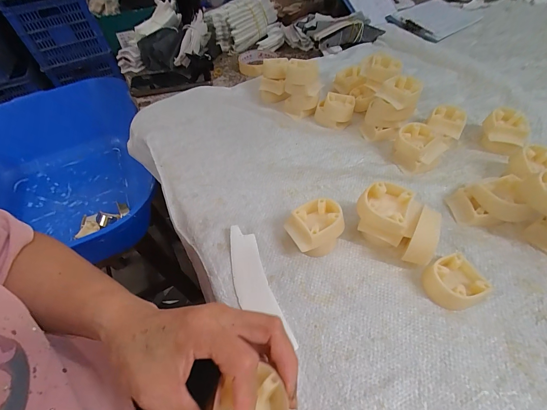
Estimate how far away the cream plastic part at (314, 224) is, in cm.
31.1
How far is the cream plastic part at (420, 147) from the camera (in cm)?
39.3
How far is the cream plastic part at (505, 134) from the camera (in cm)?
40.3
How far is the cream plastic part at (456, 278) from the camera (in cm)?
27.6
